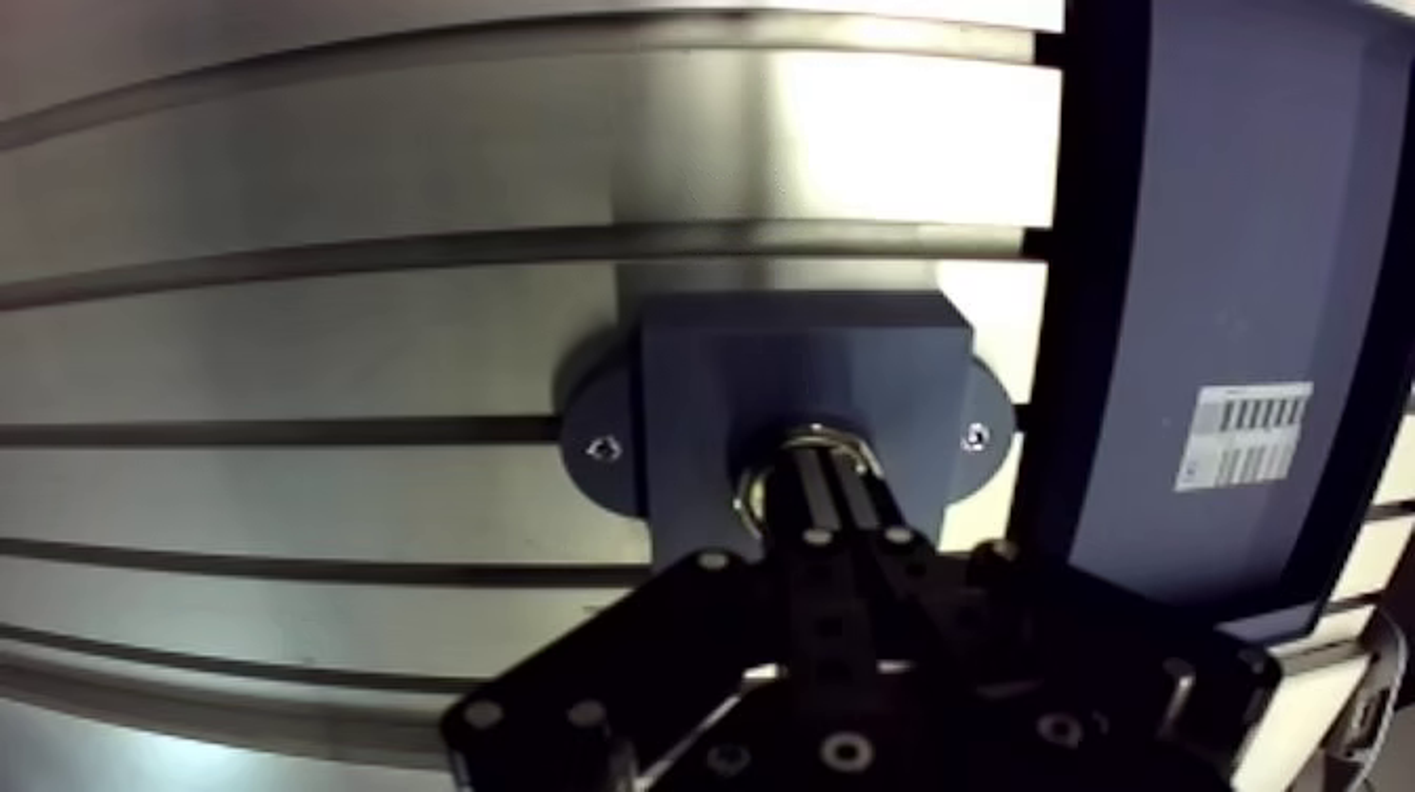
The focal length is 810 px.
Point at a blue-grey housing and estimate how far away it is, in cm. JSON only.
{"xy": [706, 380], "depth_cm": 17.7}
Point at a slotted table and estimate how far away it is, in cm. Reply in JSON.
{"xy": [316, 230], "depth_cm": 18.4}
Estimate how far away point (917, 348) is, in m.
0.17
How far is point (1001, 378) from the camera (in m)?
0.20
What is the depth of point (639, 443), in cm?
19.7
